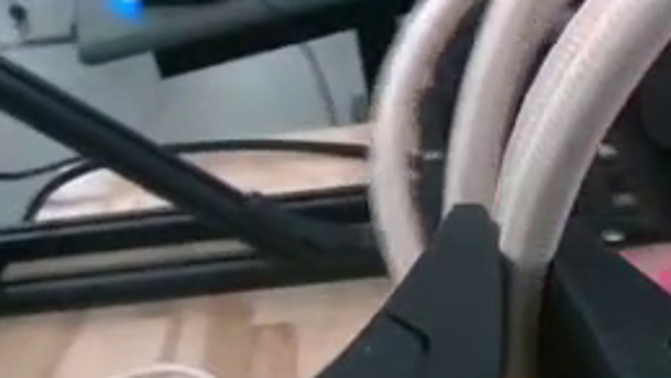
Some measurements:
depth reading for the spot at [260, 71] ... 0.84m
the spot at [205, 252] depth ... 0.59m
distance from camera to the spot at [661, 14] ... 0.08m
